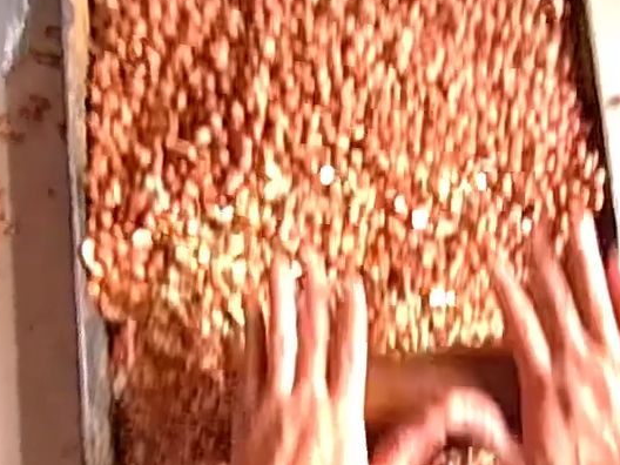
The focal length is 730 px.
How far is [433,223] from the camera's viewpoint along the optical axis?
534 mm

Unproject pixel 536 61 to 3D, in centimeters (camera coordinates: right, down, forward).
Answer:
(17.1, -12.8, 54.3)

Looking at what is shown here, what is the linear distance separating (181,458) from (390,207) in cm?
24.6

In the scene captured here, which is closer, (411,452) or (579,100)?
(411,452)

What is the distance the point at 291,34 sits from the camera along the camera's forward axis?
0.555m

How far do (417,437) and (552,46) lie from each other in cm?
30.7

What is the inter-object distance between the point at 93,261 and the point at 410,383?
0.252 meters

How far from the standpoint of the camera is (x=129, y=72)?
1.909 ft

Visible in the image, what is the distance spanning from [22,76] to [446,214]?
0.356 meters

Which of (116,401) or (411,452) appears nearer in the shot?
(411,452)

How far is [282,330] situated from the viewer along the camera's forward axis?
1.592 ft

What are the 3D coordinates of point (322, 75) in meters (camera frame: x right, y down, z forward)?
(0.010, -0.112, 0.534)

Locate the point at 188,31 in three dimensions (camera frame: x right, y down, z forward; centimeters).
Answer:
(-9.1, -15.3, 58.0)

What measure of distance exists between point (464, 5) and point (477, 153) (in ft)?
0.393

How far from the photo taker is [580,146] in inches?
20.68

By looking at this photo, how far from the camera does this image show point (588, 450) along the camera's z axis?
42.6cm

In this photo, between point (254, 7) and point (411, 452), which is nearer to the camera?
point (411, 452)

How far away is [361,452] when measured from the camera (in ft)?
1.486

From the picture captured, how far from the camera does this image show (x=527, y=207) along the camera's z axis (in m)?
0.528

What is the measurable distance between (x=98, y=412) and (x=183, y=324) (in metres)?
0.087

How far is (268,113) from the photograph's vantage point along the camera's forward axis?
1.747 ft
